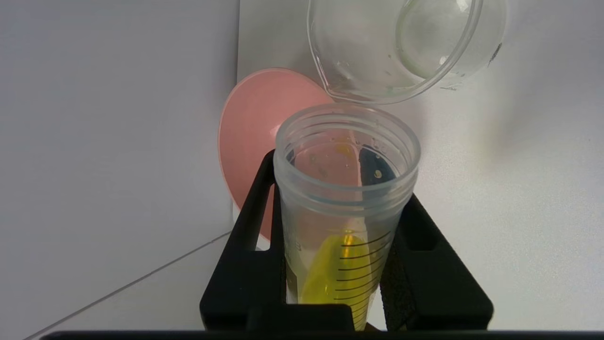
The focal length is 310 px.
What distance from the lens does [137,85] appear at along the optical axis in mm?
271

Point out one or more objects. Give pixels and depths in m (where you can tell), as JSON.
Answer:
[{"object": "beaker", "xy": [401, 47]}, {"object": "pink bowl", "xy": [255, 123], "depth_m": 0.295}]

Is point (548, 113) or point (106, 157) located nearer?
point (548, 113)

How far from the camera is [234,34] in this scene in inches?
13.21

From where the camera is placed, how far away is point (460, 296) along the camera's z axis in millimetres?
66

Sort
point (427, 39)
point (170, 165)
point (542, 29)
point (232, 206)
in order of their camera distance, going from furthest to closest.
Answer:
point (232, 206)
point (170, 165)
point (427, 39)
point (542, 29)

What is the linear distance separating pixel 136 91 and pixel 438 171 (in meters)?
0.271

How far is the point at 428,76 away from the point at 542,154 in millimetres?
92

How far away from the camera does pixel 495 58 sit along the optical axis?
20.3 cm

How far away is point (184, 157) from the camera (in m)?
0.338

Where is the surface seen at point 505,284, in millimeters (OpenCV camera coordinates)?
(163, 92, 238)

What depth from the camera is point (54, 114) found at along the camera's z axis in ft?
0.755

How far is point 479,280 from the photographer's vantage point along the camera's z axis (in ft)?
0.821

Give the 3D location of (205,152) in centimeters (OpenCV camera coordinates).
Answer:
(-11.0, -1.8, 36.0)

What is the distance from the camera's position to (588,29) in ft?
0.567

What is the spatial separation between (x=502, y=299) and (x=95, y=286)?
1.230 feet

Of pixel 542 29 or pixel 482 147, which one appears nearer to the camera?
pixel 542 29

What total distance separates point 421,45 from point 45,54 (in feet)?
0.888
